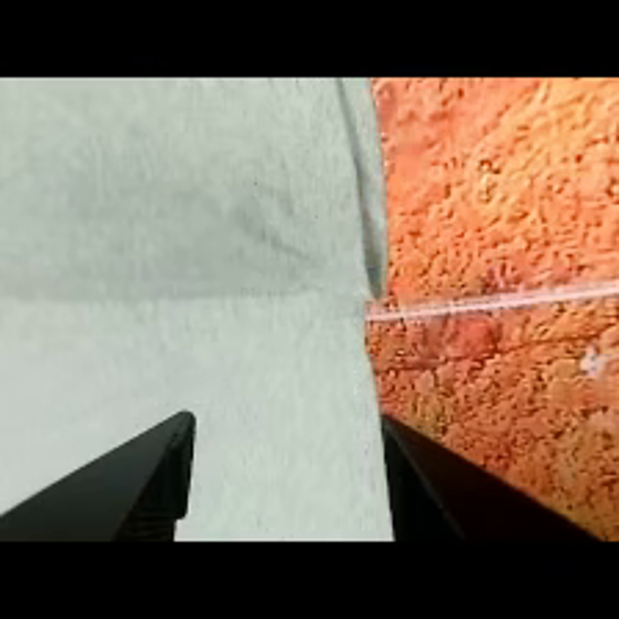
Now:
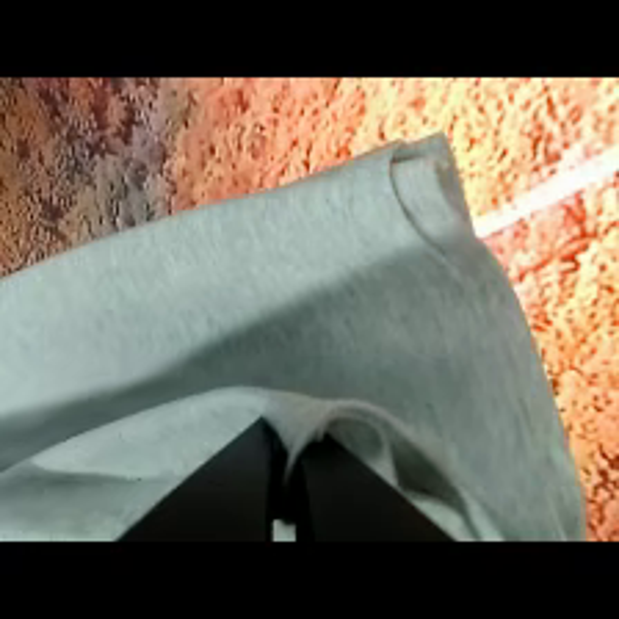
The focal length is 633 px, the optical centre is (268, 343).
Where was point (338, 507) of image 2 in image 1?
on the gripper
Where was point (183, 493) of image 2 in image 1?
on the gripper
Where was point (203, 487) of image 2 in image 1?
on the gripper
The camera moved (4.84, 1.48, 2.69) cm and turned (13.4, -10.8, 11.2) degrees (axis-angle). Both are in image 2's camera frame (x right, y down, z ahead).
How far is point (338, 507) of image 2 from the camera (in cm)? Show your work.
Match in image 1: it moves with the camera, so can't triangulate
Depth by eye ≈ 13.1 cm
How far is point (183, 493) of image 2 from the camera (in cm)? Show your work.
Match in image 1: it moves with the camera, so can't triangulate
Depth by eye ≈ 13.5 cm
